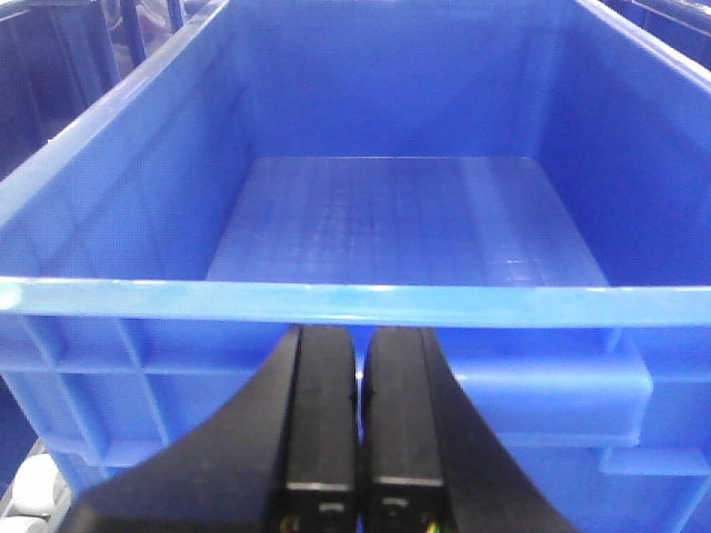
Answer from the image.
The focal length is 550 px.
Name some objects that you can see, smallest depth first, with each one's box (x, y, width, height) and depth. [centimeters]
- white plastic part: [12, 453, 54, 63]; 31.7 cm
- blue plastic bin: [0, 0, 711, 533]; 51.7 cm

